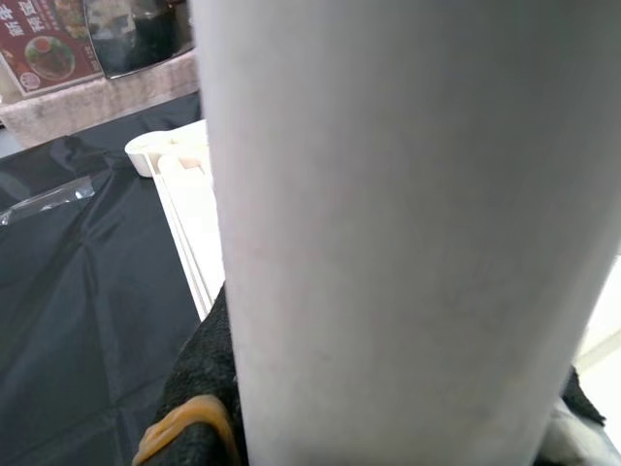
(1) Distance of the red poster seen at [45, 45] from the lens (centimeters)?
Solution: 85.3 cm.
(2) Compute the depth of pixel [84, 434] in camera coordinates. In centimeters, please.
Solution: 24.1 cm.
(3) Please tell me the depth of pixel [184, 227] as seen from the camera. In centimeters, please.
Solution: 33.2 cm.
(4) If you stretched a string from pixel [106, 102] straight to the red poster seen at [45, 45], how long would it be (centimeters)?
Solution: 15.7 cm.
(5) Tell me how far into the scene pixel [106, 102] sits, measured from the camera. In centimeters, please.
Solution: 92.3 cm.
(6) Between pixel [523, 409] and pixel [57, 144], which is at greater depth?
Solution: Pixel [57, 144].
